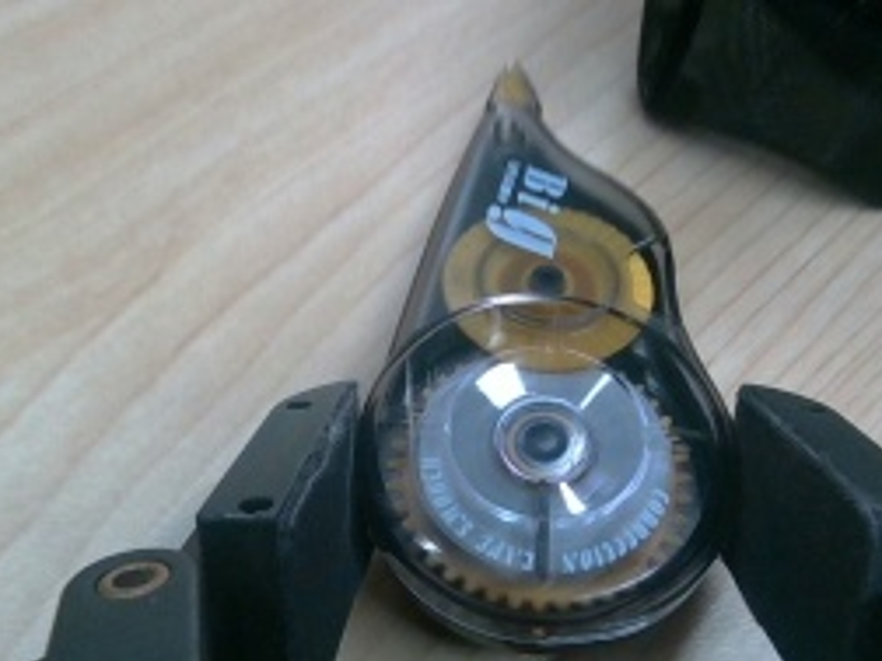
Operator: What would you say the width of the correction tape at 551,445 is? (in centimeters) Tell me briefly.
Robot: Edge to edge, the correction tape at 551,445 spans 4.4 cm.
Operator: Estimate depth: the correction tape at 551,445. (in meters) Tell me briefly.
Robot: From the lens, the correction tape at 551,445 is about 0.089 m away.
